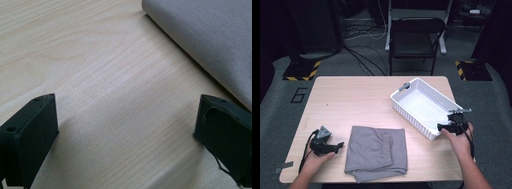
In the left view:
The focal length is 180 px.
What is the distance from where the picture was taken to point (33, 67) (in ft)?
0.391

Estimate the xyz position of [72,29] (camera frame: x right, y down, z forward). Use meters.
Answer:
(-0.042, -0.051, 0.138)

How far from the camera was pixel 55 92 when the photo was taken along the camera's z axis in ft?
0.366

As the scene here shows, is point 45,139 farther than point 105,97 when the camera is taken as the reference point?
No

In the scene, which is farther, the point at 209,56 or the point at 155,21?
the point at 155,21

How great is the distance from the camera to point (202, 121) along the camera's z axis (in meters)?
0.089

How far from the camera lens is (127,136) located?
0.102 meters

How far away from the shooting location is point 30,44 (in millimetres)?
129

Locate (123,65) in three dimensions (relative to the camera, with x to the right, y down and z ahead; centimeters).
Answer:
(-0.2, -2.0, 12.4)

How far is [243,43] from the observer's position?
10.8 centimetres

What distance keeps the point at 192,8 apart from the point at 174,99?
6.4cm

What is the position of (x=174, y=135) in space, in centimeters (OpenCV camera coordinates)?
(2.7, 2.3, 10.4)

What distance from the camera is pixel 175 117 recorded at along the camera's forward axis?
4.29 inches

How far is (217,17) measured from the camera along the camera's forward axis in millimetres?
117

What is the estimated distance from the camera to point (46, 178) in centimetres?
8.8

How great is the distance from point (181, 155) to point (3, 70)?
125mm

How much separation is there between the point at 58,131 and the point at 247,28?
0.407ft

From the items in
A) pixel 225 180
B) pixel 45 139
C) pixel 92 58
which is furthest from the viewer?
pixel 92 58

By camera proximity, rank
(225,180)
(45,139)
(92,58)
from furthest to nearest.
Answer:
(92,58), (225,180), (45,139)

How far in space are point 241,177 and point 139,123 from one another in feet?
0.172

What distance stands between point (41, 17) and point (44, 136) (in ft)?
0.373

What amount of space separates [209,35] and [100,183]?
105 millimetres

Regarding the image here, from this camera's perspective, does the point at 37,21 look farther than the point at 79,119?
Yes
